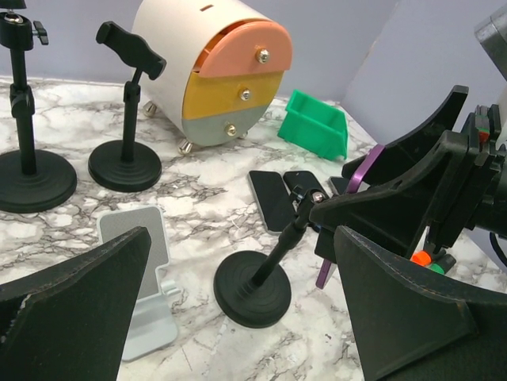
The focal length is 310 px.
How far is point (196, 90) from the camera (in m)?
0.466
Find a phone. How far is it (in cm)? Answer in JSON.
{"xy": [277, 210], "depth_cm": 55.6}
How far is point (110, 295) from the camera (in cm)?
10.9
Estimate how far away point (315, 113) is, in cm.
79.1
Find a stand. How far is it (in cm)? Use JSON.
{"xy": [123, 166], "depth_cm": 49.0}
